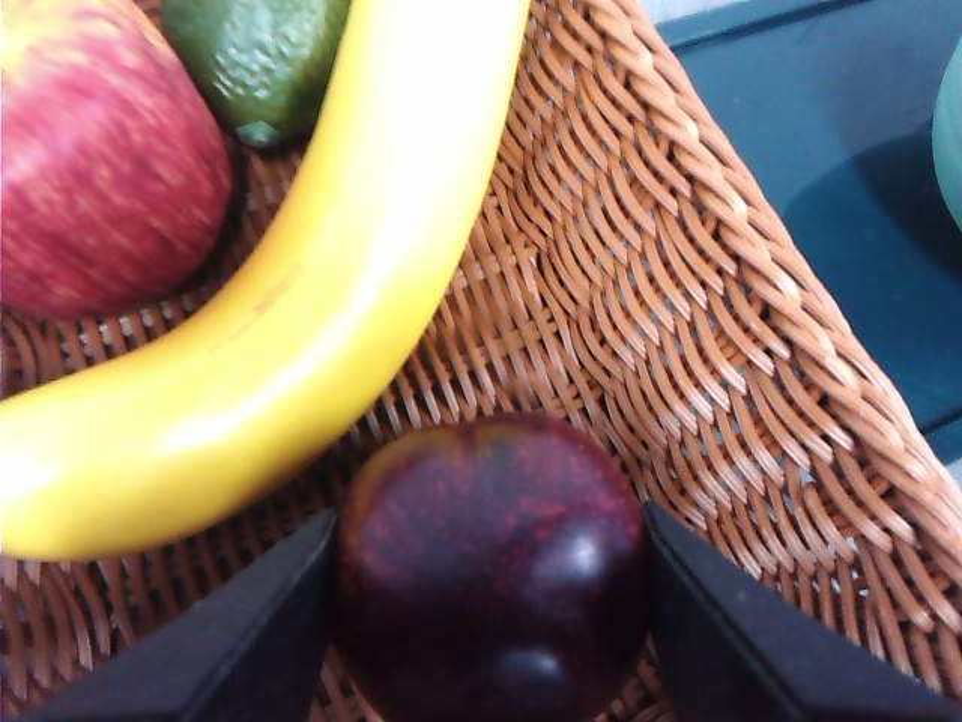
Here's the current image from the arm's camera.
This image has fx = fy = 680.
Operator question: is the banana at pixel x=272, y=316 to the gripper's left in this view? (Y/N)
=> Y
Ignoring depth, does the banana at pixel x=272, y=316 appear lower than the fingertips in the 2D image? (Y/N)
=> N
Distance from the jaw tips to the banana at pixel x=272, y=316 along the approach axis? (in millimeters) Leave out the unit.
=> 25
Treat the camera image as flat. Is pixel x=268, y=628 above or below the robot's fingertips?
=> below
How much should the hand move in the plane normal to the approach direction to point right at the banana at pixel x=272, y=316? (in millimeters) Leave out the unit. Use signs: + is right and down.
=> -44, -32
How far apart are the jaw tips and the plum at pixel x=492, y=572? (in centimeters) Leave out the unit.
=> 2.9
